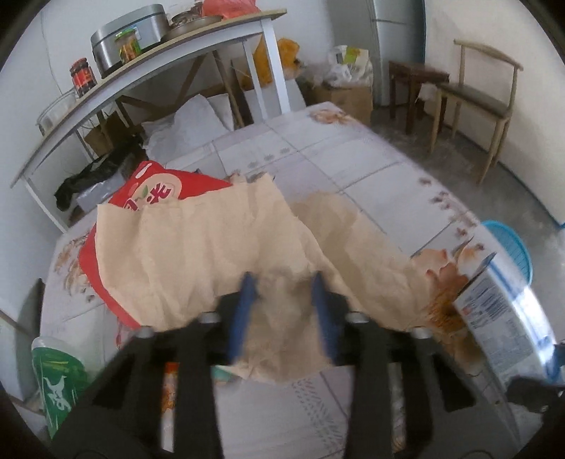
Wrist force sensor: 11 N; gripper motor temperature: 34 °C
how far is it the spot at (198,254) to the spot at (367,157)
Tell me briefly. They're about 8.8 in apart.
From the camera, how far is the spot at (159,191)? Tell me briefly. Approximately 6.5 in.
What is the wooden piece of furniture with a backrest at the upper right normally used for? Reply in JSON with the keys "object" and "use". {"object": "chair", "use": "sitting on"}
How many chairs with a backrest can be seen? One chair
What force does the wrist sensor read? 11 N
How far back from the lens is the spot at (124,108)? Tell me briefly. The camera is 48.6 in from the spot at (124,108).
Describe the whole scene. A tiled table with a floral pattern has a light tan cloth and a red patterned item lying on it, with a green can and a silver and blue can near the edges. Blurry dark gripper fingers reach in from the bottom. Behind the table are a raised shelf holding a metal pot and other items, some bags and boxes, and a wooden chair by the wall.
